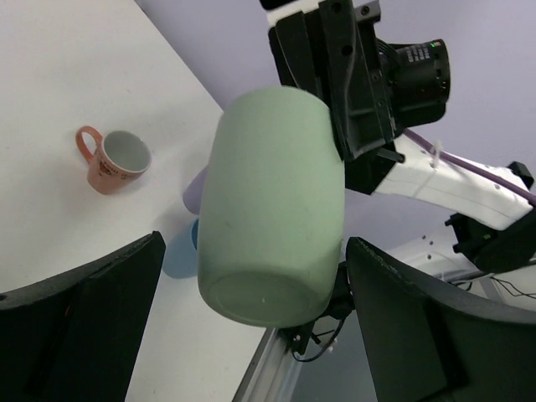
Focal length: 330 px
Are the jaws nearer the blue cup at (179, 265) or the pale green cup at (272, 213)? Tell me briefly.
I'd say the pale green cup.

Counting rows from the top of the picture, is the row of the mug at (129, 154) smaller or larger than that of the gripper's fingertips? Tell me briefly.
The row number is smaller for the mug at (129, 154).

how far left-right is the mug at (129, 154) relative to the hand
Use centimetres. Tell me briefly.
Maybe 20.0 cm left.

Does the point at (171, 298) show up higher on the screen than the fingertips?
No.

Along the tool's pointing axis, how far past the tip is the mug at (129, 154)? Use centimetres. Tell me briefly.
27.7 cm or so.

